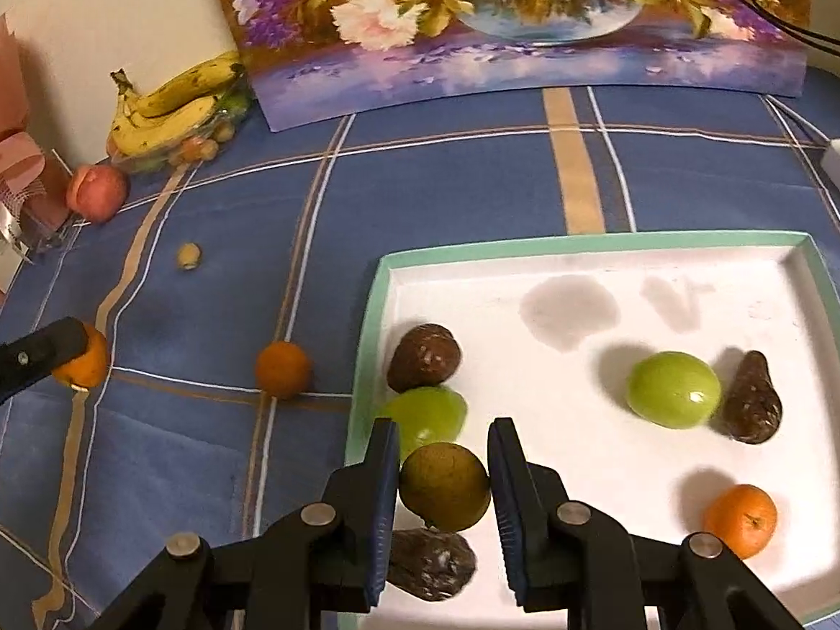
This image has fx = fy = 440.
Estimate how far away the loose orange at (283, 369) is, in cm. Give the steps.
True size ~ 3.7 cm
Endpoints: (283, 340), (283, 400)
Size in the image = 400 - 340 = 60 px
Depth = focal length * true size / size in the image = 440 * 3.7 / 60 = 27.1 cm
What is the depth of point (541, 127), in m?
0.341
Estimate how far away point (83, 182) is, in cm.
42.1
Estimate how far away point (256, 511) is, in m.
0.238
